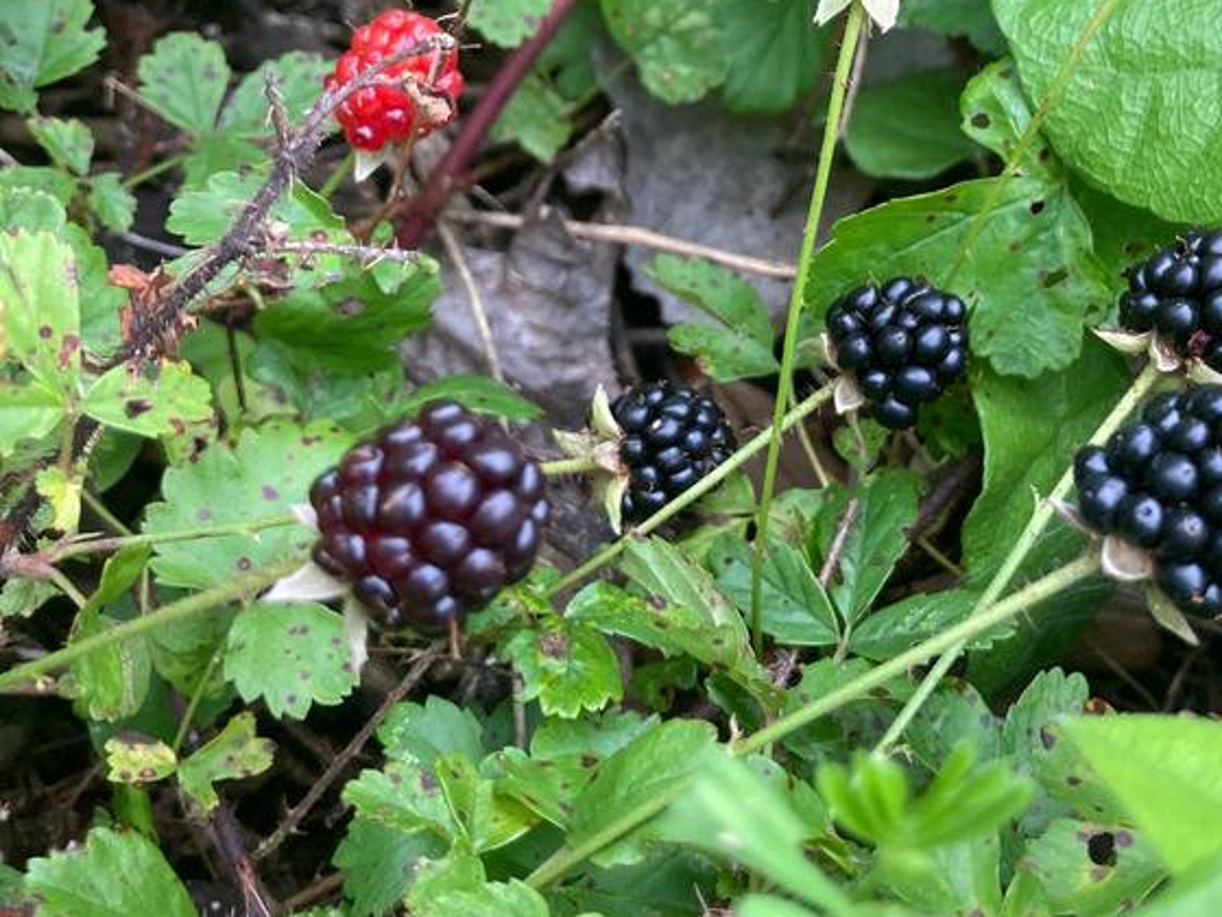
1. How far is the berry stem @ <797, 300> to the dewberry @ <1201, 492> (centimeters)? Round it.
4
2. Could you tell me whether the ripe black blackberry @ <430, 516> would fit into a gap 3.7 centimeters wide? Answer yes or no.
Yes.
3. Need depth of the ripe black blackberry @ <430, 516> from the camera. Answer in centimeters. Round it.
19
